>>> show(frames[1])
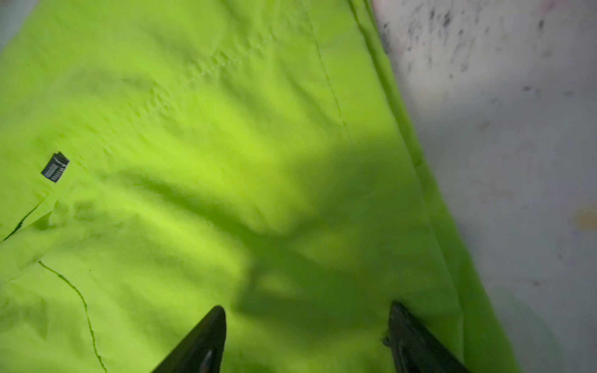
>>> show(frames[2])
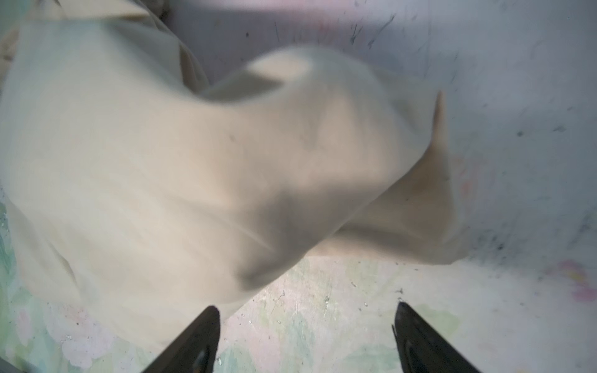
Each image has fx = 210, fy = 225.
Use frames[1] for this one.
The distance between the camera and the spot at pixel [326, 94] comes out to 94 mm.
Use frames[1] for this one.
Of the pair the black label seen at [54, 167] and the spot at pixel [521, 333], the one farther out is the black label seen at [54, 167].
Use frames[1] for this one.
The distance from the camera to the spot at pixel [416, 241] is 85 mm.
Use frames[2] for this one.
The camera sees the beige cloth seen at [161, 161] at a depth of 85 mm.
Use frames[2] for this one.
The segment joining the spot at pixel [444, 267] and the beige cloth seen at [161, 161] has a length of 181 mm.
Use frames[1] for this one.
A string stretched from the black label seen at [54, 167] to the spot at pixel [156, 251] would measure 89 mm.
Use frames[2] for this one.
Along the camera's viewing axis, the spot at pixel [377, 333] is 162 mm out.
